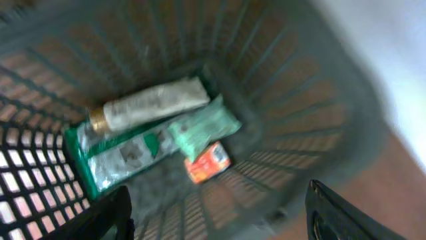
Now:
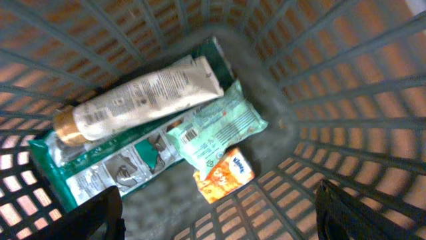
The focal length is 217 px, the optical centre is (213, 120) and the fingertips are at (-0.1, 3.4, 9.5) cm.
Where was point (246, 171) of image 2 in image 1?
[224, 158]
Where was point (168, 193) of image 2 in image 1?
[164, 176]
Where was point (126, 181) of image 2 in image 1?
[134, 162]
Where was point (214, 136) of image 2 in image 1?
[201, 130]
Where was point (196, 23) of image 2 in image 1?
[191, 56]
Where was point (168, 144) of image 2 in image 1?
[168, 136]
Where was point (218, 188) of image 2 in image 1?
[203, 170]
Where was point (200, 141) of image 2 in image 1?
[191, 132]
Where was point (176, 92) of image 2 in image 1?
[176, 97]
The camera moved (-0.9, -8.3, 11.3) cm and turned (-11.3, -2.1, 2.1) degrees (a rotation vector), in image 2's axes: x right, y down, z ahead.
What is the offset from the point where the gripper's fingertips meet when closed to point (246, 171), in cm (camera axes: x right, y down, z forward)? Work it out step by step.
Same point in image 1: (224, 158)
Lens distortion: small
With the camera's turn undone = (224, 158) rotated by (11.3, 2.1, -2.1) degrees = (232, 114)
Shift in y = 114 − 171 = -57 px
Pixels from centre = 114 − 120 = -6 px
Depth = (focal length × move down − pixels from centre × move ahead) / shift = (217 × (-8.3) − (-6) × 11.3) / (-57) = (-1801.1 − (-67.8)) / (-57) = -1733.3 / (-57) = 30.4 cm
Right of the camera = (x − centre x) × depth / focal length = (246 − 213) × 30.4 / 217 = 4.6 cm
Down from the camera = (y − centre y) × depth / focal length = (171 − 120) × 30.4 / 217 = 7.1 cm
From the fingertips = (right, down, depth) − fingertips = (4.6, 7.1, 30.4) − (-0.1, 3.4, 9.5) = (4.7, 3.7, 20.9) cm
If I closed now, would that point be between the fingertips? no
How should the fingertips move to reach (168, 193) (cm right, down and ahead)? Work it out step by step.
Same point in image 1: (164, 176)
Lens distortion: small
With the camera's turn undone = (164, 176) rotated by (11.3, 2.1, -2.1) degrees = (175, 133)
Shift in y = 133 − 193 = -60 px
Pixels from centre = 133 − 120 = 13 px
Depth = (focal length × move down − pixels from centre × move ahead) / shift = (217 × (-8.3) − 13 × 11.3) / (-60) = (-1801.1 − 146.9) / (-60) = -1948 / (-60) = 32.5 cm
Right of the camera = (x − centre x) × depth / focal length = (168 − 213) × 32.5 / 217 = -6.7 cm
Down from the camera = (y − centre y) × depth / focal length = (193 − 120) × 32.5 / 217 = 10.9 cm
From the fingertips = (right, down, depth) − fingertips = (-6.7, 10.9, 32.5) − (-0.1, 3.4, 9.5) = (-6.6, 7.5, 23.0) cm
If I closed now, would that point be between the fingertips? no
